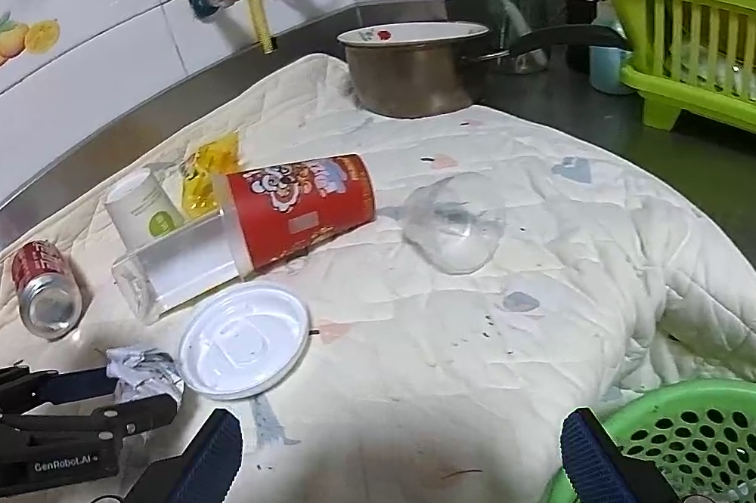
1. After turning the picture upside down, would the red snack cup at (x=287, y=208) end up nearer the top edge than the white plastic lid at (x=246, y=337)?
No
2. Should a person facing the camera turn right to look at the white plastic lid at (x=246, y=337)?
Yes
